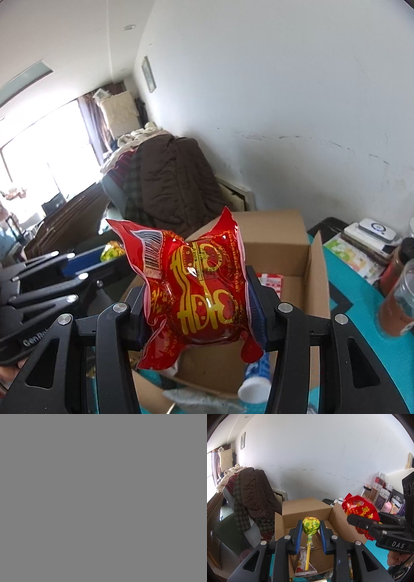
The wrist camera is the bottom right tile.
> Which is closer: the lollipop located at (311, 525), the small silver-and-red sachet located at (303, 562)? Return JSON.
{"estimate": "lollipop"}
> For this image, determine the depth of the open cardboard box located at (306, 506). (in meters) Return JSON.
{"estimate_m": 0.368}
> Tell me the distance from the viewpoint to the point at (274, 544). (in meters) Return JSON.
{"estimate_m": 0.066}
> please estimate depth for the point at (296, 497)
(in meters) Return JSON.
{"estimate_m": 0.782}
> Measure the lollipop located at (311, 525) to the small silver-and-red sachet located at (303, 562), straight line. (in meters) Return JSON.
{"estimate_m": 0.176}
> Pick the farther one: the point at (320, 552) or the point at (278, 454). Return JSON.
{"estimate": "point at (278, 454)"}
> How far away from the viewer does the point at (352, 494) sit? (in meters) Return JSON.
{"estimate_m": 0.502}
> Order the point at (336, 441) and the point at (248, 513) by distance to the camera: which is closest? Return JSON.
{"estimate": "point at (336, 441)"}
